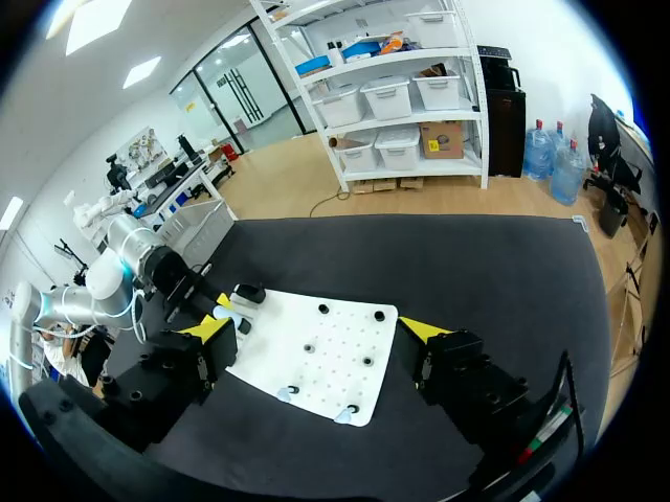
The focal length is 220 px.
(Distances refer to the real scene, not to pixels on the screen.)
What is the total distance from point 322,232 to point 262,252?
5.41 inches

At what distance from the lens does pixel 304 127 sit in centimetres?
340.5

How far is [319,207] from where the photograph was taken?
1852mm

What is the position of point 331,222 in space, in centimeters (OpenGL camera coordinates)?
(1.8, 4.4, -44.1)

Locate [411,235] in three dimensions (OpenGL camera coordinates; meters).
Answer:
(0.145, 0.013, -0.338)

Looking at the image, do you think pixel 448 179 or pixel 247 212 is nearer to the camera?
pixel 448 179

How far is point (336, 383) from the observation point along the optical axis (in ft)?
0.74

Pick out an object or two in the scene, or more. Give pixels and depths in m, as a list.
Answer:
- board (314, 356): 0.261 m

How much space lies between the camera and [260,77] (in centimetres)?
280.7

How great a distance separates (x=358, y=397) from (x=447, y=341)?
195mm

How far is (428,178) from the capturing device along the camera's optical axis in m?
1.57

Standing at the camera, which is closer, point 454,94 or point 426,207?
point 454,94

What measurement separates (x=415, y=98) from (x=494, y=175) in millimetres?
858

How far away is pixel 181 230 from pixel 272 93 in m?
3.40

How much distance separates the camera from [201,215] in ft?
2.16

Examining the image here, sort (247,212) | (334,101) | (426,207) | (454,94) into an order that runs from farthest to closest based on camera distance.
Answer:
(247,212)
(426,207)
(334,101)
(454,94)

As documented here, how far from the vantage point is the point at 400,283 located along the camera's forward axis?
29.1cm

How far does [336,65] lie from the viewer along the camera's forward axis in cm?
105.8
